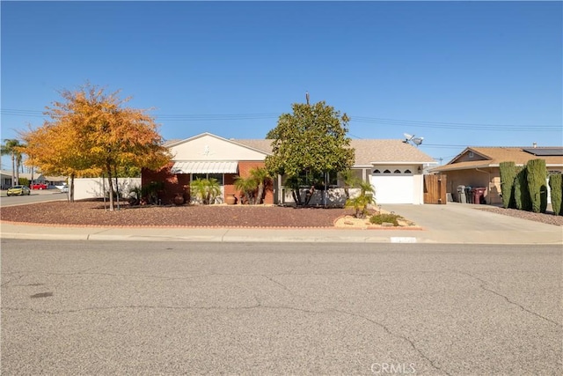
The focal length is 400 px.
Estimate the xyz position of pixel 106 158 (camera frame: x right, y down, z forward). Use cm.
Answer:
(-752, -124, 1697)

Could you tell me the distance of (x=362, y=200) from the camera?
15.8 metres

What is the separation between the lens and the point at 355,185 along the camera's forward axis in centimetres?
2275

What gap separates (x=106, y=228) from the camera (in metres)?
13.6

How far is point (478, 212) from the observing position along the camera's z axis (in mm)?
19312

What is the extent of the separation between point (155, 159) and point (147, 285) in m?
13.6

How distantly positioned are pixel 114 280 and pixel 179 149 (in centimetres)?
1843

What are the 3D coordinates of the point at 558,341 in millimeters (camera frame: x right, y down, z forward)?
(2806, 1552, 4016)

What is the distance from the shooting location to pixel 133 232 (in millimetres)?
12648

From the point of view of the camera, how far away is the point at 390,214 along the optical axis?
1586 cm

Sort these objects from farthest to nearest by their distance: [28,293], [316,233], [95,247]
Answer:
1. [316,233]
2. [95,247]
3. [28,293]

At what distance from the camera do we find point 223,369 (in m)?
3.38

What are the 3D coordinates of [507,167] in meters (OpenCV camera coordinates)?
(11.65, -1.04, 20.44)

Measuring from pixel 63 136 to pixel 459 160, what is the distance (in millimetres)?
27147

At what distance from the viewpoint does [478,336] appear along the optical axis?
4117 millimetres

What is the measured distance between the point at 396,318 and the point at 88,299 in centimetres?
401

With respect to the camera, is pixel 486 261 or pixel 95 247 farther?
pixel 95 247

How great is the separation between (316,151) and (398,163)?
8.67 metres

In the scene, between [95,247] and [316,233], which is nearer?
[95,247]

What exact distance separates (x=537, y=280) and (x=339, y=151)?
12.4 meters

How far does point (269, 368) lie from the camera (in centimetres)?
340

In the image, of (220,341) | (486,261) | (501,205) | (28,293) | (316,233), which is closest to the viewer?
(220,341)

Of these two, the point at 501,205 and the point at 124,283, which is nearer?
the point at 124,283
